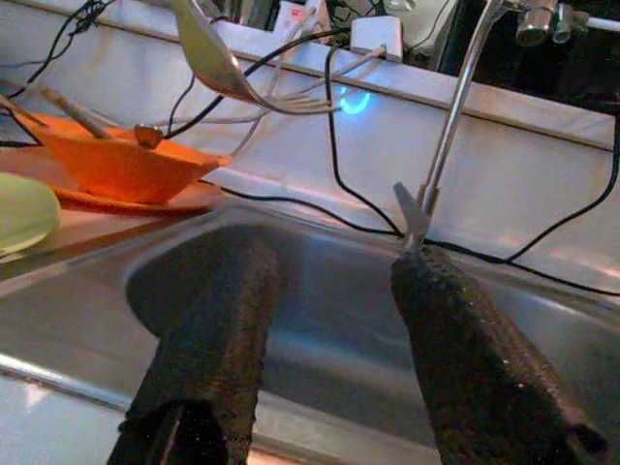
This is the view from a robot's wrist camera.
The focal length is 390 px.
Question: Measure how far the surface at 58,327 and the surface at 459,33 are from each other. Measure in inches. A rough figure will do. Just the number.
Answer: 25

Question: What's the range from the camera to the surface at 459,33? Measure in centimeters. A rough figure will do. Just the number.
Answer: 59

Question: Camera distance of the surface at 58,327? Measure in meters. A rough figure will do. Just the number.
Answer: 0.16

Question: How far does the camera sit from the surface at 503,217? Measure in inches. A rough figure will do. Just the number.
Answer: 22

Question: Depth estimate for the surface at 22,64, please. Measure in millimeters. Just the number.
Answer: 584

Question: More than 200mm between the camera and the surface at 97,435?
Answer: No.

